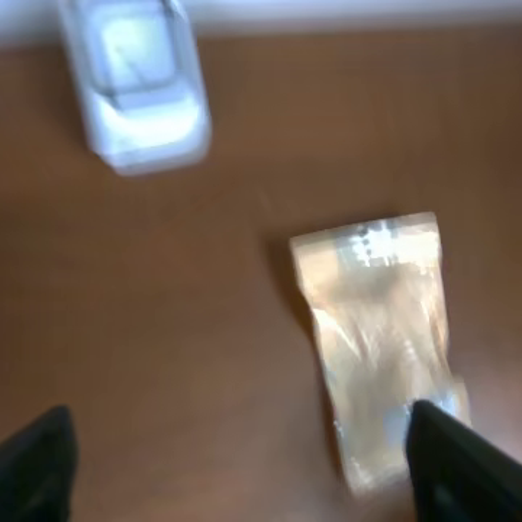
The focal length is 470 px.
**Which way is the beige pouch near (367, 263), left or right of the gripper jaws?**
Right.

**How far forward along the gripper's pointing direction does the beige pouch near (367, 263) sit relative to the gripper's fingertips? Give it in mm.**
306 mm.

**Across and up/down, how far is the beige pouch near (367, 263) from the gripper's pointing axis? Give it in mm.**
Right by 109 mm / down by 114 mm.

